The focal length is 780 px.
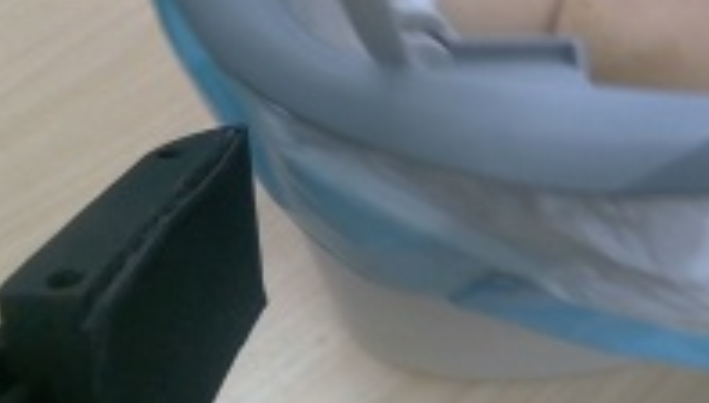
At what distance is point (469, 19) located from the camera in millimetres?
252

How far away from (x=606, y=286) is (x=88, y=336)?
100 millimetres

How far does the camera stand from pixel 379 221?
141 mm

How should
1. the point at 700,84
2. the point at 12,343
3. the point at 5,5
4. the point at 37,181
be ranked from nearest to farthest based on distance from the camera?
the point at 12,343, the point at 700,84, the point at 37,181, the point at 5,5

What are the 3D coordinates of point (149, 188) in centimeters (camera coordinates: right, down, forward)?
(-2.0, -0.2, 8.4)

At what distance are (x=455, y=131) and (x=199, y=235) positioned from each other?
0.057 meters

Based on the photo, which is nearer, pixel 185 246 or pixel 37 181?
pixel 185 246

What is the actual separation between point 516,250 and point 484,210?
1.1 cm

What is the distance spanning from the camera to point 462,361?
33.2 centimetres

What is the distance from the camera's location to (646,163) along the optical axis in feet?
0.399

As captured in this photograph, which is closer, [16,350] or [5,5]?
[16,350]

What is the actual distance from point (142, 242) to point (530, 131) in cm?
7.1

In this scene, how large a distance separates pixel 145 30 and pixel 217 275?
0.364 meters

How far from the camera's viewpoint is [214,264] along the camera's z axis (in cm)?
8.7

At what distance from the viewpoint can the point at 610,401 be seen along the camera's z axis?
0.337 metres

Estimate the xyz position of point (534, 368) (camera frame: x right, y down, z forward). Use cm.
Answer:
(7.8, 7.1, 33.5)

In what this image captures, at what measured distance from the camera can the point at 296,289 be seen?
36.7 cm

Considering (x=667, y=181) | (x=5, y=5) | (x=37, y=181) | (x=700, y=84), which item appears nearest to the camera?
(x=667, y=181)

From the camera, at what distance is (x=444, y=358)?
1.092ft

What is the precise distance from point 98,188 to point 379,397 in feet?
0.542

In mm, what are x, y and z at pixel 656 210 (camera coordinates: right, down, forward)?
(51, 2, 126)

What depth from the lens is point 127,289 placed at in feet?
0.231

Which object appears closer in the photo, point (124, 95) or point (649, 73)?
point (649, 73)
